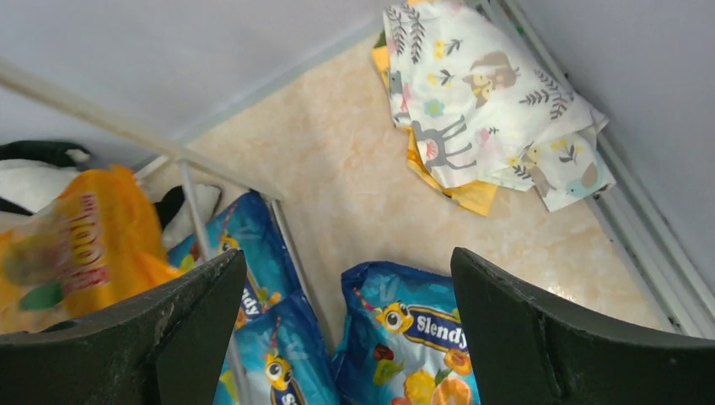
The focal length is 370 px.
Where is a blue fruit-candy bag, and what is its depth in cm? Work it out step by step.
Position in the image: (279, 341)
Opposite edges: (243, 366), (325, 345)
Apparent size = √((325 − 243)² + (366 − 345)²) = 85 px
Physical size ≈ 10.0 cm
Distance from the camera = focal length × physical size / apparent size = 370 × 10.0 / 85 = 43.5 cm
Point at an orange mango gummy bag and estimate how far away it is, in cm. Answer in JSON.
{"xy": [83, 257], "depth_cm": 27.5}
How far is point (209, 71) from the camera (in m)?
0.57
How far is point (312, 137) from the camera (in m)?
0.55
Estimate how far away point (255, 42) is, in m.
0.55
